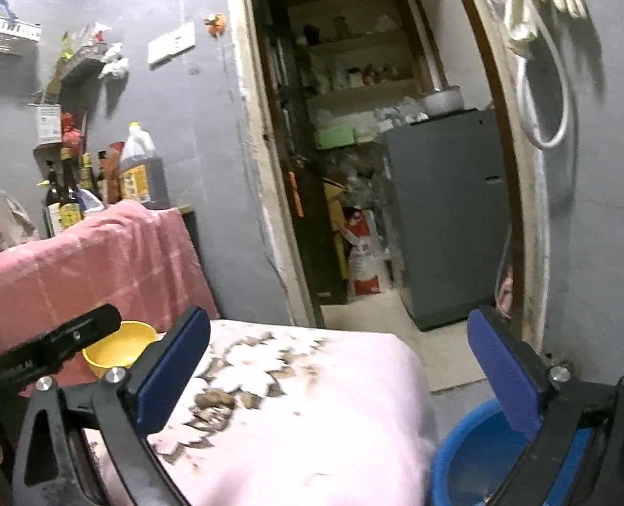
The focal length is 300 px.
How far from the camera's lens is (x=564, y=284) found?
0.67 m

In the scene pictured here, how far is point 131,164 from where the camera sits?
637mm

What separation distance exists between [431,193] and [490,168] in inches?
10.81

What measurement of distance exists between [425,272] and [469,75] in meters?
0.98

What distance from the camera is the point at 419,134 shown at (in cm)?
98.0

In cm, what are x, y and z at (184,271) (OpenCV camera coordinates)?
(-31.2, 5.0, 69.3)

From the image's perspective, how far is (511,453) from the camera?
1.037 ft

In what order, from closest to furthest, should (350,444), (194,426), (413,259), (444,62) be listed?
(350,444) < (194,426) < (413,259) < (444,62)

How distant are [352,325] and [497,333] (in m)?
1.41

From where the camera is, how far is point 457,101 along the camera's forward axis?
3.425 feet

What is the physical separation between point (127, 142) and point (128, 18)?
543 millimetres

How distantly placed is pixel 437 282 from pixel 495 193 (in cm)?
43.1

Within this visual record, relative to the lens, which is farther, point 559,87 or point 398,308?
point 398,308

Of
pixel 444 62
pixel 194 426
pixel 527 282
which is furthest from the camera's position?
pixel 444 62

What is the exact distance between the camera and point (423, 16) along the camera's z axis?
137.5cm

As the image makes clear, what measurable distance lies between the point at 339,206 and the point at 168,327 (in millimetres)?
1240

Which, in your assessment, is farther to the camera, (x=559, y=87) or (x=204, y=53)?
(x=204, y=53)

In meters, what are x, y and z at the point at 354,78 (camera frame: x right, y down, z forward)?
(0.271, -1.177, 1.769)

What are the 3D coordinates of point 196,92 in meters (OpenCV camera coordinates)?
(-0.334, -0.438, 0.708)

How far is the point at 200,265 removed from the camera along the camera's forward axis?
0.76 meters

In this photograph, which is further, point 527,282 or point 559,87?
point 527,282

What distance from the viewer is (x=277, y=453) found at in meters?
0.24

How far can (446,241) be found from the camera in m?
1.07
